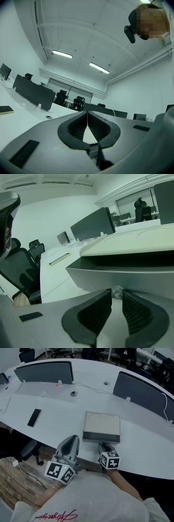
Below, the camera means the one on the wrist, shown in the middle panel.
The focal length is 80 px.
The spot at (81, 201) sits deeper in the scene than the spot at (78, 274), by 10 ft.
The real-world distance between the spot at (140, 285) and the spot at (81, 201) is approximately 13 ft.
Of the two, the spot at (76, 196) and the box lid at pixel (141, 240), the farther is the spot at (76, 196).
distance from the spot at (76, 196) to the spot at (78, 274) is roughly 13 ft
